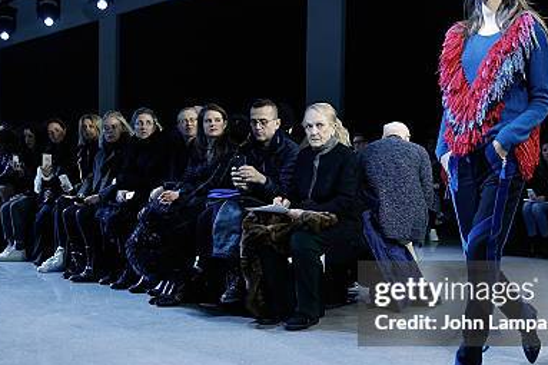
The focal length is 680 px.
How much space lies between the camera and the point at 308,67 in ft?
25.3

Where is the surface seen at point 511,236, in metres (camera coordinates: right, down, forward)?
(2.15, 0.49, 6.13)

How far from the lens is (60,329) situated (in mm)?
3037

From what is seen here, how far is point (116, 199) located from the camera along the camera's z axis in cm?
425

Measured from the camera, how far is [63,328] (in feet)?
10.1

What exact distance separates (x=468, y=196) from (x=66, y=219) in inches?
129

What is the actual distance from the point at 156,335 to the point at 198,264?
845mm

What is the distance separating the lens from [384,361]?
2541mm

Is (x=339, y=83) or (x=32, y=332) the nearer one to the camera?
(x=32, y=332)

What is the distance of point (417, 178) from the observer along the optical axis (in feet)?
11.6

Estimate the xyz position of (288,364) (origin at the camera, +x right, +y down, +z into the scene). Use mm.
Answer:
(53, 672, 2497)

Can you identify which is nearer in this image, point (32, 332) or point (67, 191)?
point (32, 332)

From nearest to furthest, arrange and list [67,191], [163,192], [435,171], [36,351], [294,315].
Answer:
[36,351] → [294,315] → [163,192] → [67,191] → [435,171]

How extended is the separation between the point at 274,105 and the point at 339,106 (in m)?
3.87

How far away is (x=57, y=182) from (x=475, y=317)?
391 centimetres

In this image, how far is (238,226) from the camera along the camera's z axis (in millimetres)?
3402

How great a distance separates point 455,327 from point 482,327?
4.35 ft

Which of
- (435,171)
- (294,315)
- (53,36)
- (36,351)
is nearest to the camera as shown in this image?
(36,351)

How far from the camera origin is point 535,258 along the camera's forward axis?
5.81 m

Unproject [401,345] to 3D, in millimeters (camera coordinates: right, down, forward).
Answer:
(528, 676, 2800)

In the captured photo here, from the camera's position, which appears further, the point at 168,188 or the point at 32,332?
the point at 168,188

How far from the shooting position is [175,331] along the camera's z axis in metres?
3.05

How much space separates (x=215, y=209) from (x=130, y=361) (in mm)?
1210
